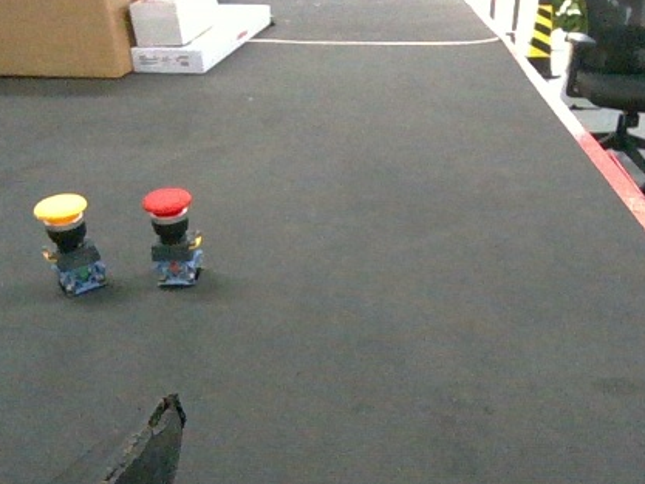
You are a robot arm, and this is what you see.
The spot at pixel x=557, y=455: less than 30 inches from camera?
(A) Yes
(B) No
A
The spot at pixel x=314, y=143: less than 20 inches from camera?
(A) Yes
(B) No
B
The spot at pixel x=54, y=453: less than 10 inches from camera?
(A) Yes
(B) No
B
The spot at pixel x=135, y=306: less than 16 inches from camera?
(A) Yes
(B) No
B
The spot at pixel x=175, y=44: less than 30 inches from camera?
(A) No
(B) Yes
A
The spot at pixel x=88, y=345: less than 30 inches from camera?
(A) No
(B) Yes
B
